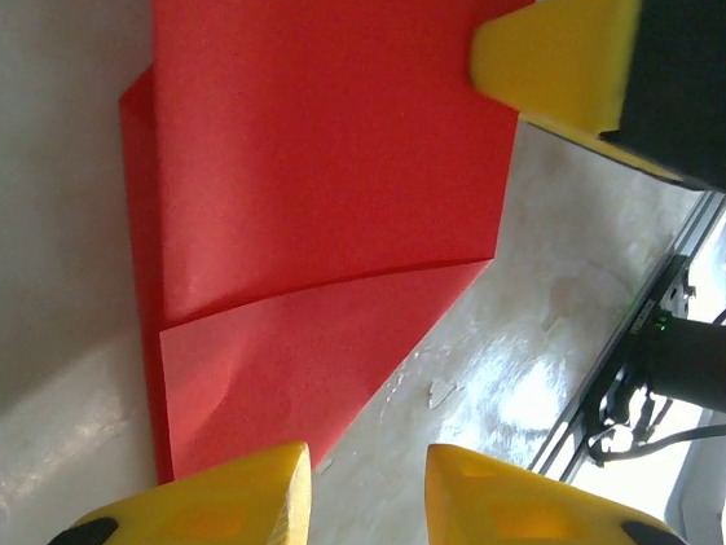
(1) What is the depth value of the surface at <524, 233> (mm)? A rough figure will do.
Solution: 246 millimetres
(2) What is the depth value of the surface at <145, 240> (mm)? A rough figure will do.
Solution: 115 millimetres
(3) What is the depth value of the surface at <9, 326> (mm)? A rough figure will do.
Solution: 102 millimetres
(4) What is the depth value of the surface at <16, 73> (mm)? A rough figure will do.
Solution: 98 millimetres
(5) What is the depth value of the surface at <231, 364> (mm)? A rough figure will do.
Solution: 128 millimetres
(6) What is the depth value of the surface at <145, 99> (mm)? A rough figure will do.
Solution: 112 millimetres
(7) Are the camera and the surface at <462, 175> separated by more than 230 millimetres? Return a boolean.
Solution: false
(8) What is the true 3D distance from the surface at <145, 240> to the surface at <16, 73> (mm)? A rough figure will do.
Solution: 40 millimetres
